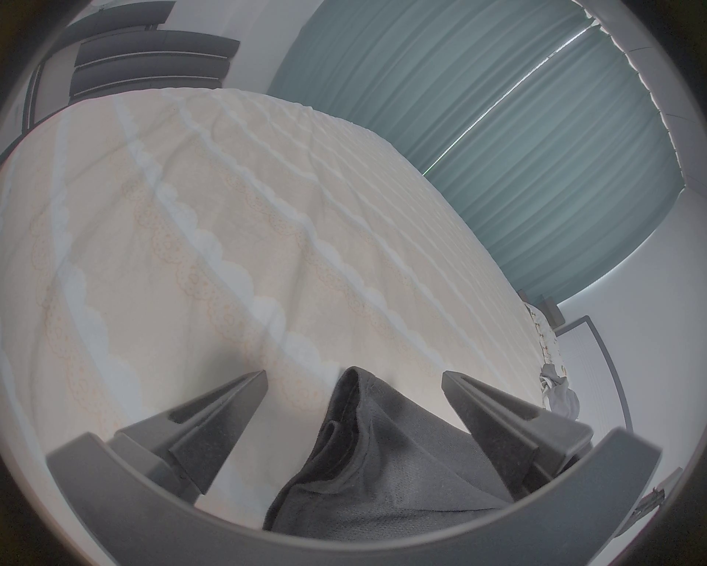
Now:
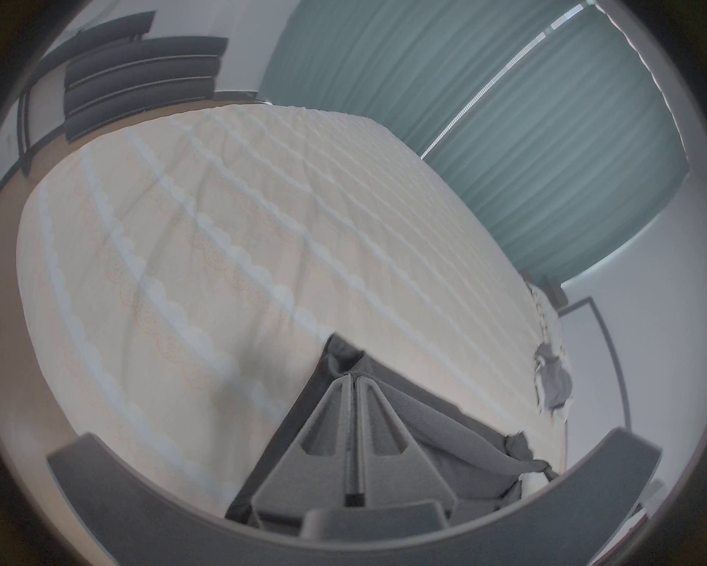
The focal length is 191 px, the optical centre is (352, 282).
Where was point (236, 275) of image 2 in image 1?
[194, 274]
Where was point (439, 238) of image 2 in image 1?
[452, 253]
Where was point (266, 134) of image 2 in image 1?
[267, 119]
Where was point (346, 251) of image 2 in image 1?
[360, 255]
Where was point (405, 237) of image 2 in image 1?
[423, 247]
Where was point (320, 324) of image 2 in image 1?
[327, 362]
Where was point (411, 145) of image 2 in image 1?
[413, 162]
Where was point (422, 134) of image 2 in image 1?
[424, 153]
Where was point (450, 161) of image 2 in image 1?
[451, 179]
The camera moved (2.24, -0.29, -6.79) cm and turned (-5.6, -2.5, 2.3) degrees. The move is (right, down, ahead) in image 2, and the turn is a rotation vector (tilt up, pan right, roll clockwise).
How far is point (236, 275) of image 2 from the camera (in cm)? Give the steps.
Same point in image 1: (194, 274)
Lens distortion: too large to triangulate
Depth ≈ 15.8 cm
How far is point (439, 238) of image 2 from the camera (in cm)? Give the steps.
Same point in image 1: (452, 253)
Lens distortion: too large to triangulate
Depth ≈ 44.8 cm
